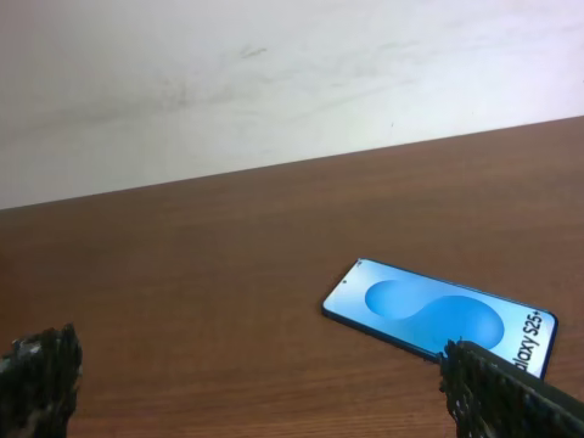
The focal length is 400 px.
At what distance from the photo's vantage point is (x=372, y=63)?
0.56 m

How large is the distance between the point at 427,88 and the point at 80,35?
1.609 ft

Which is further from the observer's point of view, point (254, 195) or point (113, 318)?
point (254, 195)

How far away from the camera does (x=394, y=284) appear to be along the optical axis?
1.133 feet

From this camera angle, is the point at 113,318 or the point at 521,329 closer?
the point at 521,329

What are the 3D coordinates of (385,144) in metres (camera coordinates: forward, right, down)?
(0.619, 0.142, -0.115)

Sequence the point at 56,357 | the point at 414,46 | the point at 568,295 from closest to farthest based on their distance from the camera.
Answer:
the point at 56,357, the point at 568,295, the point at 414,46

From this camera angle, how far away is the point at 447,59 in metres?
0.56

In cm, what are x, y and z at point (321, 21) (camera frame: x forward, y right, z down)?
(52.6, 3.9, -26.2)

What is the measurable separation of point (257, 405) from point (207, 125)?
1.425 feet

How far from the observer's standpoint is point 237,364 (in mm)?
307

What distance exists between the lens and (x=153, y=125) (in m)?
0.59

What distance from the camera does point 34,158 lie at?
2.017ft

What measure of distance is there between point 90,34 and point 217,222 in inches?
12.36

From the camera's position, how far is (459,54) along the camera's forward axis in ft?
1.81

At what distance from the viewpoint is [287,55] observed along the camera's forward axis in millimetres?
547

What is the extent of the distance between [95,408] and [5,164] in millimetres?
517
